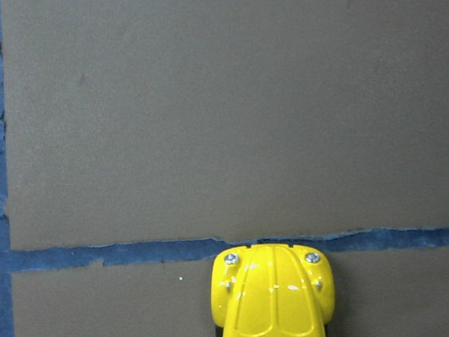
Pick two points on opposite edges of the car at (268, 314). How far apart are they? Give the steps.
Real span: about 4.4 cm
Edge pixels: (212, 314), (332, 314)
Span in pixels = 332 - 212 = 120 px
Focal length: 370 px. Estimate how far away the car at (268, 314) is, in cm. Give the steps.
Distance from the camera = focal length * real span / span in pixels = 370 * 4.4 / 120 = 13.6 cm
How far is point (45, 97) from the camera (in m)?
0.169
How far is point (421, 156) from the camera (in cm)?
16.0
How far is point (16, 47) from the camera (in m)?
0.170
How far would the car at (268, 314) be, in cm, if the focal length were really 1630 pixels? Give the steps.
Distance from the camera = focal length * real span / span in pixels = 1630 * 4.4 / 120 = 59.8 cm
